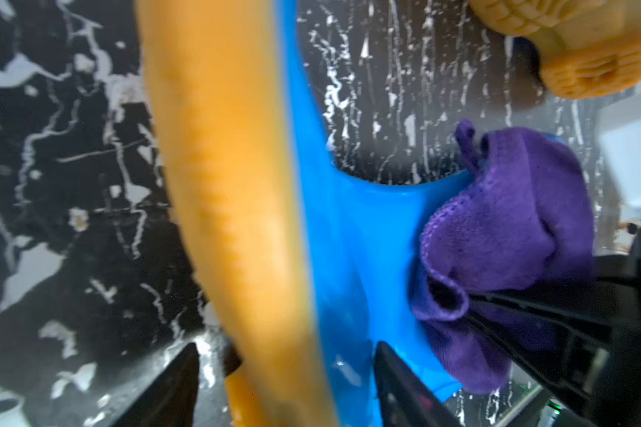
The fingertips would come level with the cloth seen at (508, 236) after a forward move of 0.050m.
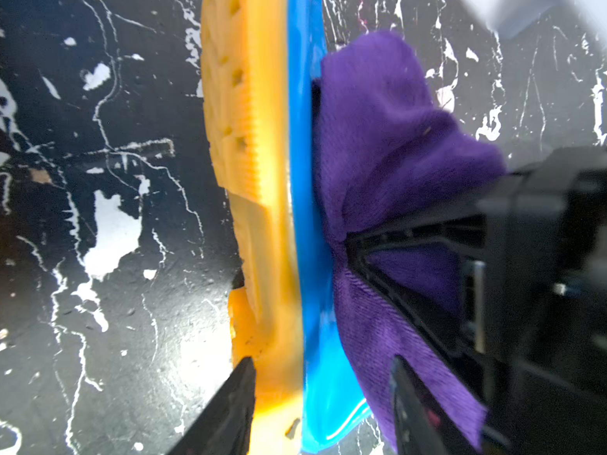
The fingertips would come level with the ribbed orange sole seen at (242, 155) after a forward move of 0.021m.
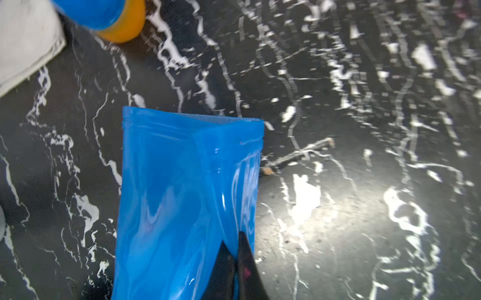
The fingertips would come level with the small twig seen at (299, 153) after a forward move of 0.073m.
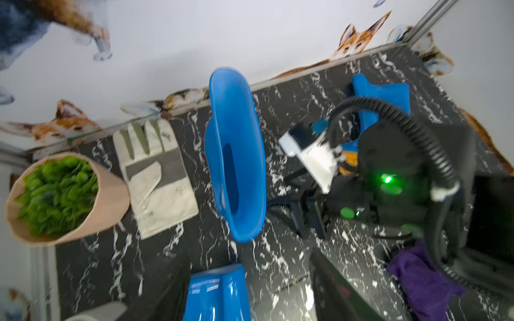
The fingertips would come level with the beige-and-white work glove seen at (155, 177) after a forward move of 0.291m.
